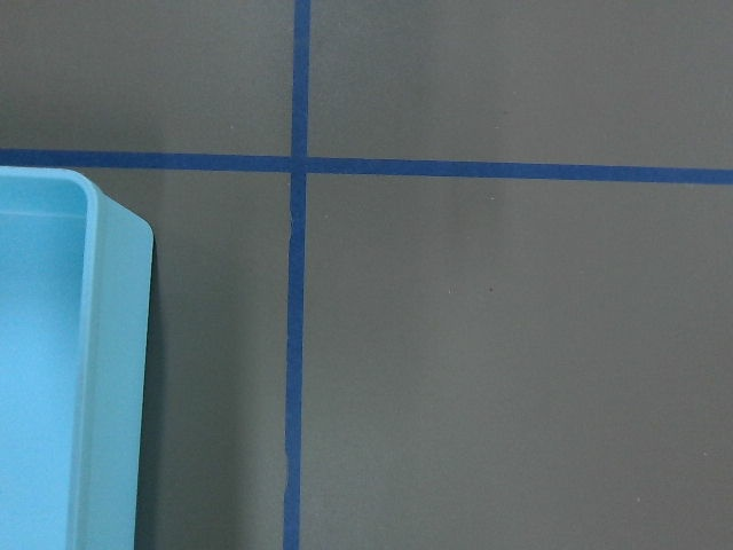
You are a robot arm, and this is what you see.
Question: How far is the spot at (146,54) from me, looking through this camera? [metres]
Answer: The spot at (146,54) sits about 0.331 metres away.

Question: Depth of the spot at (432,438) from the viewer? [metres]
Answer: That's 0.341 metres.

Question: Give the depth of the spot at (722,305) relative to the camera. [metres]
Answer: I'd say 0.355 metres.

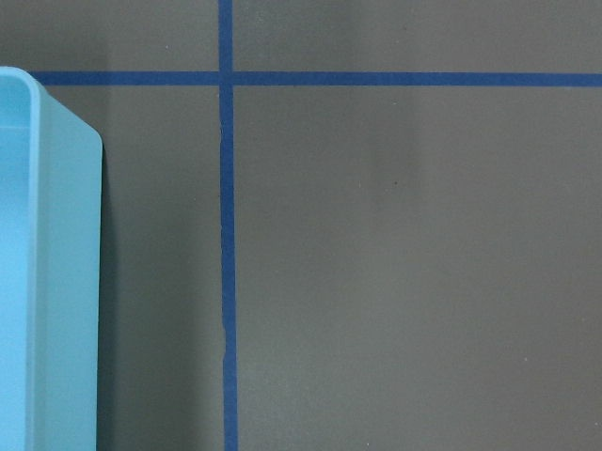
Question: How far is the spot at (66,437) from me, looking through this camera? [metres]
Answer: The spot at (66,437) sits about 0.255 metres away.

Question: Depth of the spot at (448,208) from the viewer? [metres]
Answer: That's 0.331 metres.

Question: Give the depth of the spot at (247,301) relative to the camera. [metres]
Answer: I'd say 0.323 metres.

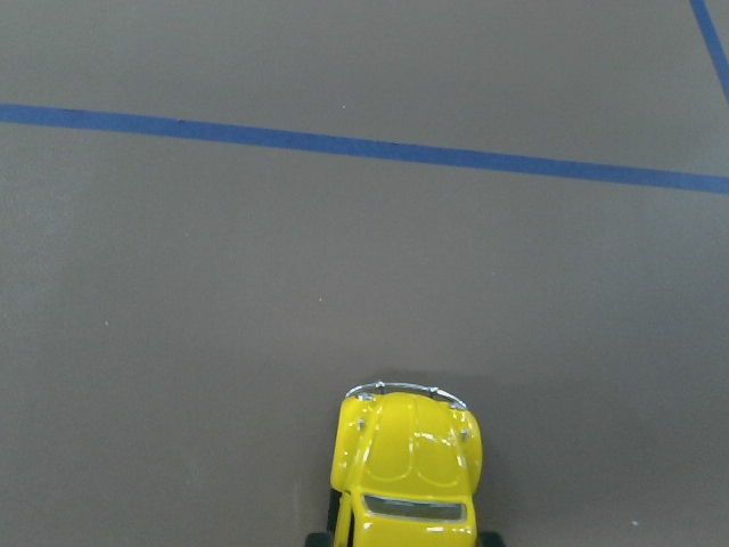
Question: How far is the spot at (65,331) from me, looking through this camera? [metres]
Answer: The spot at (65,331) sits about 0.190 metres away.

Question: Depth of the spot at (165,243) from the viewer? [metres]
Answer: That's 0.210 metres.

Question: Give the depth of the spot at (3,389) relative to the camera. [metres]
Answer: I'd say 0.179 metres.

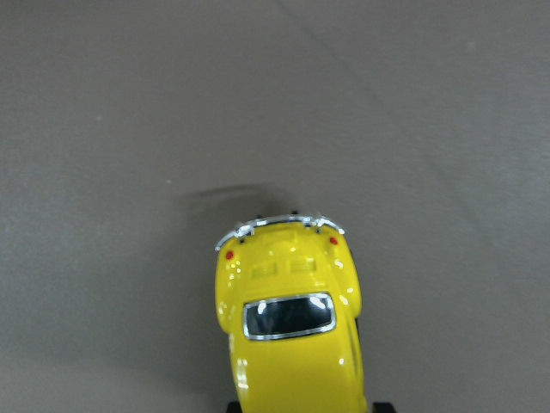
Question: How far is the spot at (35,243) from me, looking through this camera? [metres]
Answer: The spot at (35,243) sits about 0.176 metres away.

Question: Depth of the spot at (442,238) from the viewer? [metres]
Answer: That's 0.177 metres.

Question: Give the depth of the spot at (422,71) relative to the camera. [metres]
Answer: I'd say 0.167 metres.

